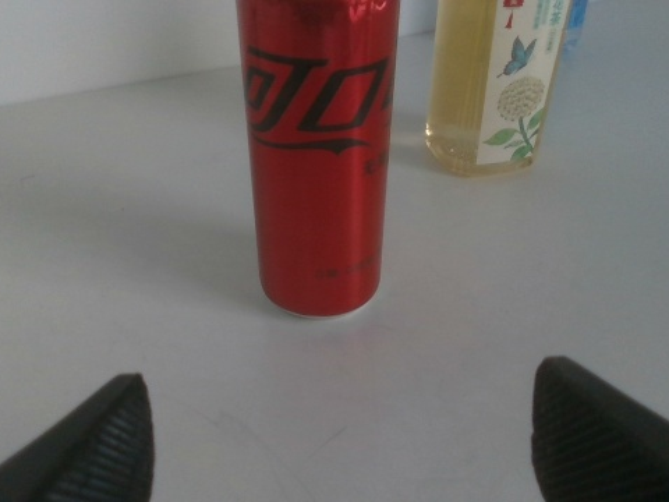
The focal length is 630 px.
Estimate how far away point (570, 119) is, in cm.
47.1
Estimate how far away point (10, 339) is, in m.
0.276
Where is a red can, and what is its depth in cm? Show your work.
Position in the image: (318, 154)
Edges: (250, 158), (388, 158)
Size in pixels = 388 - 250 = 138 px
Physical size ≈ 5.2 cm
Depth = focal length · physical size / size in pixels = 630 · 5.2 / 138 = 23.7 cm
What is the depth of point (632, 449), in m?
0.085
